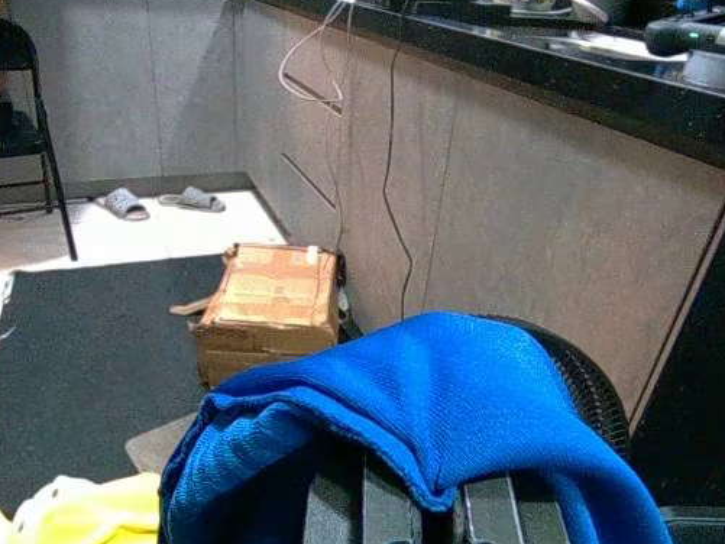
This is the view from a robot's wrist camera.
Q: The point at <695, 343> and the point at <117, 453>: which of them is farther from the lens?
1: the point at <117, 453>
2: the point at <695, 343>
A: 1
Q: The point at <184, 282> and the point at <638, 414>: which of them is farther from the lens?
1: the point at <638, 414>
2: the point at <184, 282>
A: 2
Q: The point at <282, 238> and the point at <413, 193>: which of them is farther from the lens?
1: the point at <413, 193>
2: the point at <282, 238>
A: 2
